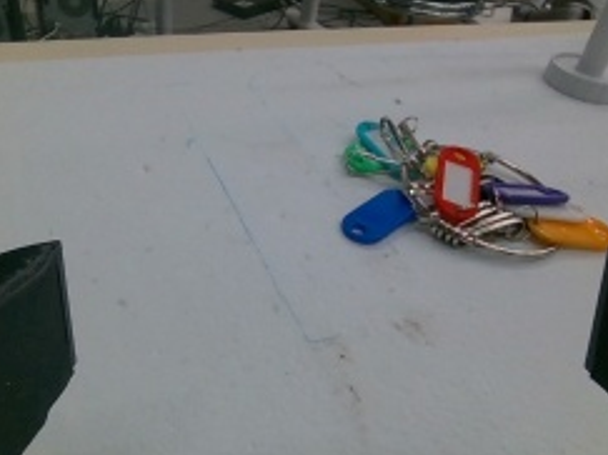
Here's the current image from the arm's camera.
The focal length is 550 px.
Pixel (93, 18) to pixel (41, 256), how far? In cm, please. Answer in a sentence.
Measured point to point, pixel (93, 18) and pixel (41, 256) are 161.0 centimetres apart.

please estimate depth for pixel (241, 308)
In cm, please. Answer in a sentence.
As far as I can tell, pixel (241, 308) is 21.3 centimetres from the camera.

Would pixel (166, 83) be farther from the viewpoint than pixel (3, 238)?
yes

Pixel (166, 83) and pixel (316, 431): distance? In cm, please. Answer in a sentence.
The estimated distance from pixel (316, 431) to pixel (166, 83) is 24.9 centimetres.

Report the depth value at pixel (316, 431). In cm, please. Answer in a sentence.
Relative to the camera, pixel (316, 431) sits at a depth of 17.8 centimetres.

depth from camera for pixel (506, 221)
In cm, please. Answer in a sentence.
From the lens, pixel (506, 221) is about 26.4 centimetres away.

Tell me the distance from the viewpoint to pixel (93, 18). In cm, please. Answer in a sentence.
From where the picture was taken, pixel (93, 18) is about 147.7 centimetres away.

